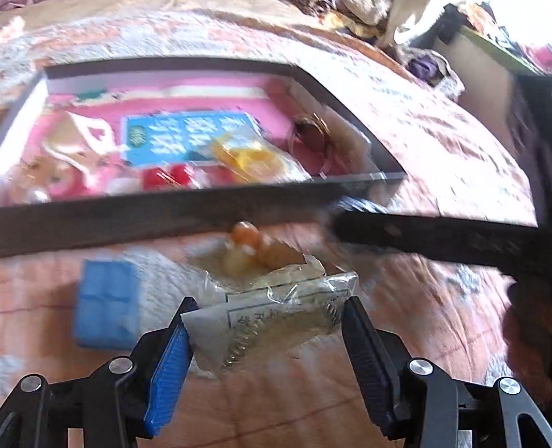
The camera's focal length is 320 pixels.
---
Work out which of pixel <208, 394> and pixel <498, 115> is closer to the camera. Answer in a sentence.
Of the two, pixel <208, 394> and pixel <498, 115>, the one nearest the camera is pixel <208, 394>.

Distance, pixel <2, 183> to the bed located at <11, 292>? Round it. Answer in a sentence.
Measured point to point, pixel <2, 183> and the bed located at <11, 292> are 9 cm apart.

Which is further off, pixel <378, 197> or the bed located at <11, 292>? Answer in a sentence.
When pixel <378, 197> and the bed located at <11, 292> are compared by camera distance, the farther is pixel <378, 197>.

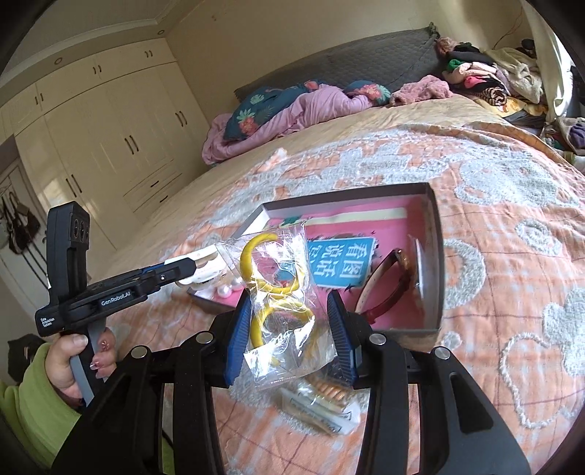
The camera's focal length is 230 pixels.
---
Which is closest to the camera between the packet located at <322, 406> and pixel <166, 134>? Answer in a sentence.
When the packet located at <322, 406> and pixel <166, 134> are compared by distance to the camera, the closer is the packet located at <322, 406>.

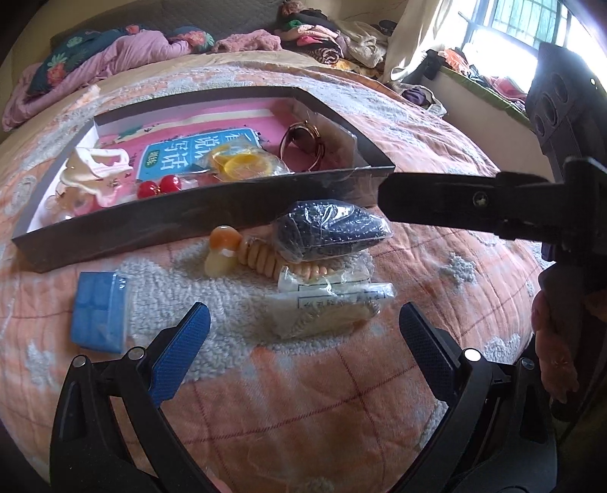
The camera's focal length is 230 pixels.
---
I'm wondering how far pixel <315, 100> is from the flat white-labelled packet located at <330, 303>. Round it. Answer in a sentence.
Measured point to point, the flat white-labelled packet located at <330, 303> and pixel <315, 100> are 25 cm apart.

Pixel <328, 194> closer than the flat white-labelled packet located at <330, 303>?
no

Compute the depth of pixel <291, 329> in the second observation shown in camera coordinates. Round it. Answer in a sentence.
Pixel <291, 329> in the second observation shown appears at a camera distance of 11 cm.

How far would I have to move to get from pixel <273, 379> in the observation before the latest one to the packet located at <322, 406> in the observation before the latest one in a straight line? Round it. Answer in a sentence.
Pixel <273, 379> in the observation before the latest one and the packet located at <322, 406> in the observation before the latest one are 7 cm apart.

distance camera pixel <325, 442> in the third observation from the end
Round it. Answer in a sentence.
The camera is separated from pixel <325, 442> in the third observation from the end by 13 cm.

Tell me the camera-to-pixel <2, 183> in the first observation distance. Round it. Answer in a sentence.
Pixel <2, 183> in the first observation is at a depth of 16 cm.

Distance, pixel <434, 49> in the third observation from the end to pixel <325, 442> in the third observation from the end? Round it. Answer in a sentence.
The vector from pixel <434, 49> in the third observation from the end to pixel <325, 442> in the third observation from the end has a length of 216 cm.

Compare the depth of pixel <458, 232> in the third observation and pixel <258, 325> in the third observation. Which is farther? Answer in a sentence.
Of the two, pixel <458, 232> in the third observation and pixel <258, 325> in the third observation, the farther is pixel <458, 232> in the third observation.

